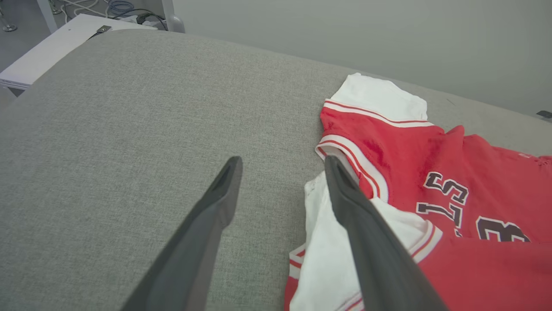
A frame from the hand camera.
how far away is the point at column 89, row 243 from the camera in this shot Around 16.0 cm
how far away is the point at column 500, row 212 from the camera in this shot Around 23.5 cm
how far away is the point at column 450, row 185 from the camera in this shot Around 23.5 cm
